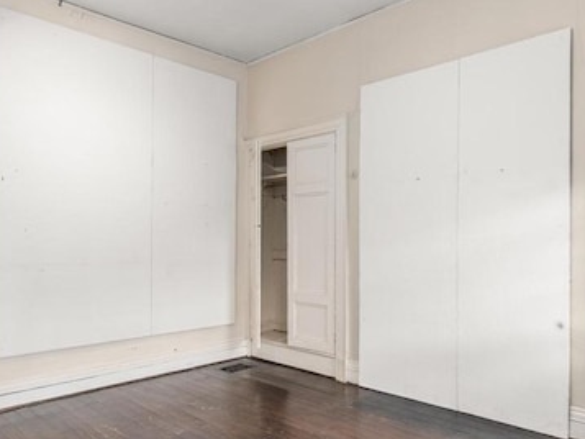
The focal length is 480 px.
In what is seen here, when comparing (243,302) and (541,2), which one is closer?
(541,2)

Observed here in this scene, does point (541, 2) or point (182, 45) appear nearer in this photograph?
point (541, 2)

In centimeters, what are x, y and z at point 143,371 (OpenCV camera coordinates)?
(-135, 137, 420)

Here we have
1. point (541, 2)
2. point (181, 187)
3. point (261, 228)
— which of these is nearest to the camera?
point (541, 2)

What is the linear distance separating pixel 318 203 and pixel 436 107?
1418 mm

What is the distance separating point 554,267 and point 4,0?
4.26 meters

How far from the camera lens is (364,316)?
4.04m

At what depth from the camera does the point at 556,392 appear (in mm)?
3036

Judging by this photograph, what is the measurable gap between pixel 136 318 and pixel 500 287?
2.95 meters

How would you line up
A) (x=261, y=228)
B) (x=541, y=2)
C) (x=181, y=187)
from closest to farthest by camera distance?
1. (x=541, y=2)
2. (x=181, y=187)
3. (x=261, y=228)

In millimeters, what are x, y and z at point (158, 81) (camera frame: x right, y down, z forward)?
(-1244, -1262, 4420)

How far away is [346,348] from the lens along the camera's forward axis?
166 inches

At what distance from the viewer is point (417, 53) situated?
12.7ft

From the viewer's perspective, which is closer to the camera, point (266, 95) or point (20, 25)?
point (20, 25)

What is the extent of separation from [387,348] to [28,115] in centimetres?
333

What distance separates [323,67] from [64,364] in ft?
11.3

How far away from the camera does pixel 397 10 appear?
13.2ft

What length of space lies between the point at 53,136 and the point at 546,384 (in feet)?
12.9

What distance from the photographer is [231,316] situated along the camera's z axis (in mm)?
4976

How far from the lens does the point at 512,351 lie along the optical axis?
3.24 m

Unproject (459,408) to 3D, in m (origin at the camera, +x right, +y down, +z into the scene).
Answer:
(1.20, 1.37, 3.45)

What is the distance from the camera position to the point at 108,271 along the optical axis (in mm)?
3988

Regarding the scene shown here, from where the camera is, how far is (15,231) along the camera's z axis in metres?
3.49
